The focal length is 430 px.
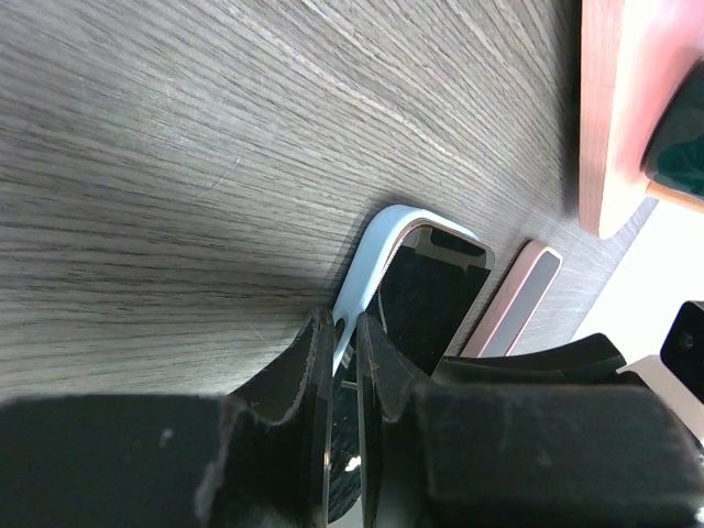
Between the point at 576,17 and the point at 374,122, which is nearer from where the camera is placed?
the point at 374,122

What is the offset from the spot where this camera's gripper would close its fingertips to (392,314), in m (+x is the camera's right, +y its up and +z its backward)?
(0.018, 0.001, -0.012)

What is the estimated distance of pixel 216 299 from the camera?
11.6 cm

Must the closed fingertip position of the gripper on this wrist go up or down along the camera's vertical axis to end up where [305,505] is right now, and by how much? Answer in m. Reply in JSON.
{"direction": "down", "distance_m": 0.020}

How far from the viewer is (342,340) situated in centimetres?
15.0

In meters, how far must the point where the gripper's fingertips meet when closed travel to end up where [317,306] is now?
0.010

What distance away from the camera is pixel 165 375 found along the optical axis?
116 millimetres

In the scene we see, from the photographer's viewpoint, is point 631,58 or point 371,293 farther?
point 631,58

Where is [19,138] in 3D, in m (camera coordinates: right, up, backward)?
(-0.053, 0.021, -0.068)

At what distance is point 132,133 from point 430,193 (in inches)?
4.44

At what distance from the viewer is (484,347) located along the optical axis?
28.9 centimetres

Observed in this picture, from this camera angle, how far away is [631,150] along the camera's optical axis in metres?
0.251

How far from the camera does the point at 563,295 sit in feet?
1.581

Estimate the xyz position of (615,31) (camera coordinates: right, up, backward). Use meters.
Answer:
(0.094, 0.084, -0.153)

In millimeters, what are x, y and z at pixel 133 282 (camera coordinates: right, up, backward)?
(-49, -3, -95)

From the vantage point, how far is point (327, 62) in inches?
4.07

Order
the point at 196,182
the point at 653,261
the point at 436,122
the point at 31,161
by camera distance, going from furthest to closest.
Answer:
the point at 653,261
the point at 436,122
the point at 196,182
the point at 31,161

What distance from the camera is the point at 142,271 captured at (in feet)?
0.313

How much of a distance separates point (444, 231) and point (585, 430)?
12.7cm

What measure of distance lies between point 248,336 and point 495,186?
0.139m

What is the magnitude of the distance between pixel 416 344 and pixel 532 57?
5.01 inches

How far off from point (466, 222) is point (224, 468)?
0.188 m

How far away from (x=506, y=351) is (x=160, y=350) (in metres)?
0.295

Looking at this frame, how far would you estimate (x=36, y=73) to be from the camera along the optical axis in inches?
2.60

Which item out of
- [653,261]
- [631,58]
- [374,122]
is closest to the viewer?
[374,122]

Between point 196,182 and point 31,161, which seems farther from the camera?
point 196,182

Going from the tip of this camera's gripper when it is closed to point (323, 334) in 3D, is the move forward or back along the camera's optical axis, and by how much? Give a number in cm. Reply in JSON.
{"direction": "back", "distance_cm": 3.5}
